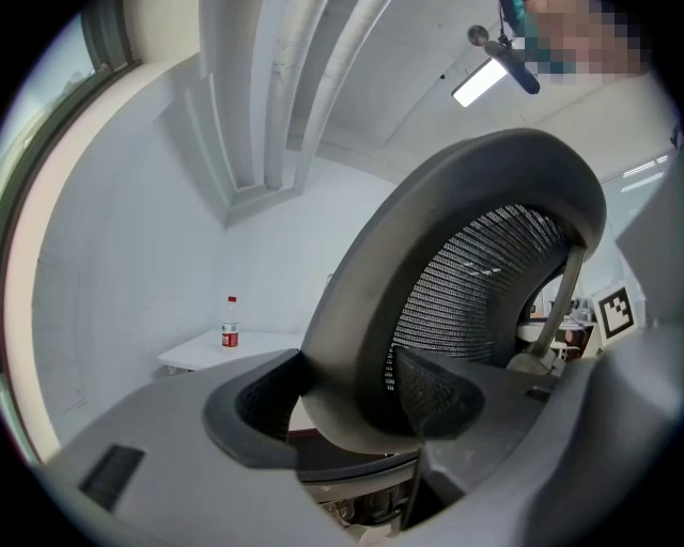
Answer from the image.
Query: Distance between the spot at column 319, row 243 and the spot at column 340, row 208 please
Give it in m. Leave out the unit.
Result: 0.392
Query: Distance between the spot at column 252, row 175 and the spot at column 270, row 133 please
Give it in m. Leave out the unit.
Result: 0.454
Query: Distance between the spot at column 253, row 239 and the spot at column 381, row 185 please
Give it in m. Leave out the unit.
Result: 1.398
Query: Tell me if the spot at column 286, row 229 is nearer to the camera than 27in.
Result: No.
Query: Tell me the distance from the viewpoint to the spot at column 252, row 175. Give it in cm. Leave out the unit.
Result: 103.9
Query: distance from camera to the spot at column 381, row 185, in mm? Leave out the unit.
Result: 1633
